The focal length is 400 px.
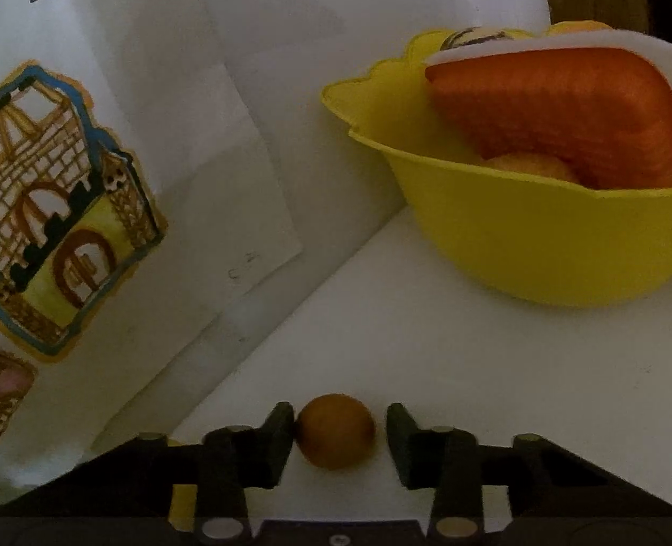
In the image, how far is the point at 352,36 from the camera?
0.201 metres

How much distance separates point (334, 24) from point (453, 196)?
13.3 cm

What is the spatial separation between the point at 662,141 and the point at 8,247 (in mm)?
238

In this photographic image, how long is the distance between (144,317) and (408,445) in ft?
0.415

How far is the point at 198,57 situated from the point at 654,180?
189 mm

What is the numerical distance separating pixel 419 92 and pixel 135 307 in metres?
0.195

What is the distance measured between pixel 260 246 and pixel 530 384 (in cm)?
14.7

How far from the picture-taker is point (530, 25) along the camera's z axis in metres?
0.238

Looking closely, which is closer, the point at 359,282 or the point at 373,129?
the point at 373,129

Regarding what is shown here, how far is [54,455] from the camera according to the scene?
136 mm

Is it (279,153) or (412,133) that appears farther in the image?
(412,133)

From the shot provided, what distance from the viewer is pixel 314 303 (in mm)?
233

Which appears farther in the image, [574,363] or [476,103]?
[476,103]

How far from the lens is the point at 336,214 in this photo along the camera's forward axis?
0.235 meters

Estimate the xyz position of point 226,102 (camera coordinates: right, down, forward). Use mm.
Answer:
(-49, -78, 165)

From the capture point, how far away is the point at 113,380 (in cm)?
15.8

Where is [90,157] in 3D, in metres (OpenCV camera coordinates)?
(-0.093, -0.047, 0.128)

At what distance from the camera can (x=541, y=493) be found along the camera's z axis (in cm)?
5.6

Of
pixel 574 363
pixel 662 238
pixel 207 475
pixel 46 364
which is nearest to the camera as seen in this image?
pixel 207 475

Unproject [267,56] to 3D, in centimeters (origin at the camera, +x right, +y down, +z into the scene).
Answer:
(-3.3, -10.6, 17.1)

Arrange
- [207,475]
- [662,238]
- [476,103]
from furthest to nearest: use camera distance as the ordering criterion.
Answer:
[476,103]
[662,238]
[207,475]

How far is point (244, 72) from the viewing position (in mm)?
166

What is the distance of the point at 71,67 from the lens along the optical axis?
0.364 ft
